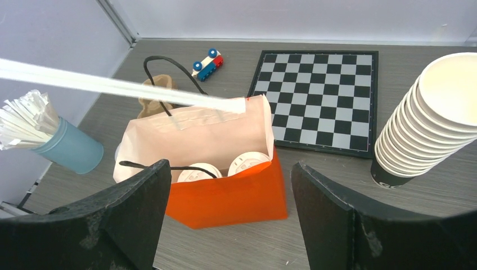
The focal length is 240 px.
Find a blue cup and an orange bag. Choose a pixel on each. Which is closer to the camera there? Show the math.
Blue cup: pixel (72, 149), depth ≈ 62.7 cm
Orange bag: pixel (202, 135), depth ≈ 42.6 cm
Comparison: 42.6 < 62.7
Answer: orange bag
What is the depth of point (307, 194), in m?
0.119
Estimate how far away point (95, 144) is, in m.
0.702
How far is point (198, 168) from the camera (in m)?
0.431
